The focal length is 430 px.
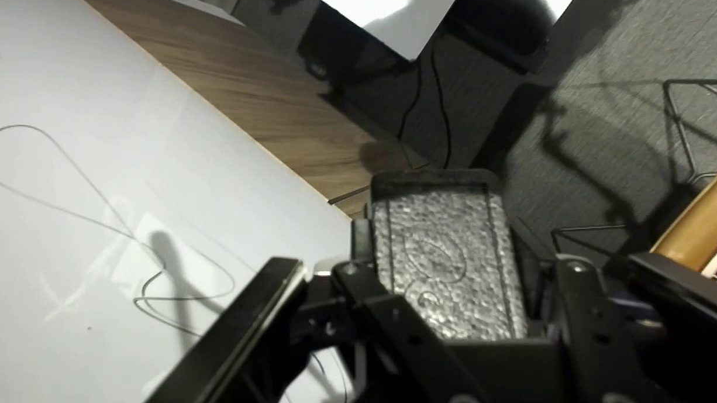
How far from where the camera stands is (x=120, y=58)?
72.9 cm

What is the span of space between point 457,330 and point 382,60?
1.492 meters

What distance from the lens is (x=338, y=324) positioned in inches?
4.69

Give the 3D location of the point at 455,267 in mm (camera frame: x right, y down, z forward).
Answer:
(32, 22, 142)

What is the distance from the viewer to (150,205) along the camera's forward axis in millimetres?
460

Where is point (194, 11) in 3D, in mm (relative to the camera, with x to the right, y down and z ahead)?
(-499, -578, 1314)

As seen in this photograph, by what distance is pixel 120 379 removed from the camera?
29.1cm

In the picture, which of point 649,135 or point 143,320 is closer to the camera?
point 143,320

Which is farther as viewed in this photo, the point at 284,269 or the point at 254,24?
the point at 254,24

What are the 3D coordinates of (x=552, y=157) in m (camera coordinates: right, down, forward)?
(0.644, -0.146, 1.413)

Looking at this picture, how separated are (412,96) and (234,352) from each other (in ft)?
4.893

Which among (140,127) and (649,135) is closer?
(140,127)

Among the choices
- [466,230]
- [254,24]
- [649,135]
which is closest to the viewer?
[466,230]

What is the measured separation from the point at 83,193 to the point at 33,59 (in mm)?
285

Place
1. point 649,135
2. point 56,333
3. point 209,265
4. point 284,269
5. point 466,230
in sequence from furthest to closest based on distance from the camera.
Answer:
point 649,135
point 209,265
point 56,333
point 466,230
point 284,269

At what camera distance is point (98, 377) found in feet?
0.931

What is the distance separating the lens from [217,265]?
440 mm

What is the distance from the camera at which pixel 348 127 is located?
1.233m

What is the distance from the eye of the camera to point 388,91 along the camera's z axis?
1533 mm

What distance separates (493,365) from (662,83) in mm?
1531

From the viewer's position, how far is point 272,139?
80.8cm

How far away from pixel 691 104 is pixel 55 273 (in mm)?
1566

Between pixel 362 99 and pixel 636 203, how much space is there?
0.973 meters
